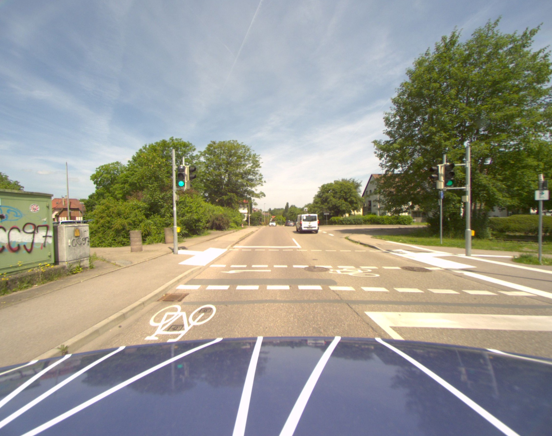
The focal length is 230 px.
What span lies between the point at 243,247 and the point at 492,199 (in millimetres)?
16379

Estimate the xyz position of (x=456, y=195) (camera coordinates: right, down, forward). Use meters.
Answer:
(12.02, -1.48, 16.39)

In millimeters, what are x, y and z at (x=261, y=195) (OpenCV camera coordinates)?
(-2795, -4008, 41592)

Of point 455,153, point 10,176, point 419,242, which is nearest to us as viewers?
point 419,242

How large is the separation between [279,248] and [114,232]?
398 inches

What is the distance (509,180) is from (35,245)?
24870 millimetres

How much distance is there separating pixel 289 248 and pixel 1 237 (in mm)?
10339

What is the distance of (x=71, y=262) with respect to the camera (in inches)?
233

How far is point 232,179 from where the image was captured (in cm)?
3887

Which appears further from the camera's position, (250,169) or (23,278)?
(250,169)

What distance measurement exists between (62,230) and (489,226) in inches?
977

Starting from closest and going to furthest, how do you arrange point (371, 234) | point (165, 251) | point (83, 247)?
point (83, 247) → point (165, 251) → point (371, 234)

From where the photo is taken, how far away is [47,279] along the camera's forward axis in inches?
198

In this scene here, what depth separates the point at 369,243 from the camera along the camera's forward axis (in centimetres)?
1400

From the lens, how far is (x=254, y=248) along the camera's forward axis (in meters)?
12.8

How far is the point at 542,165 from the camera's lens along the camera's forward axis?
17258 mm

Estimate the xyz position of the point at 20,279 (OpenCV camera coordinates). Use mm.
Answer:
(-5644, 1344, 4642)

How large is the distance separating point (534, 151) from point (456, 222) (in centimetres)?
650

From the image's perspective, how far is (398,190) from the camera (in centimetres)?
1932

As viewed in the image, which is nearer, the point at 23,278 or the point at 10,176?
the point at 23,278

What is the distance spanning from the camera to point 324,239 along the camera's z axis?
708 inches

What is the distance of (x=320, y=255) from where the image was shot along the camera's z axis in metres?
10.2

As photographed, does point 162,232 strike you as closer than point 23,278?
No
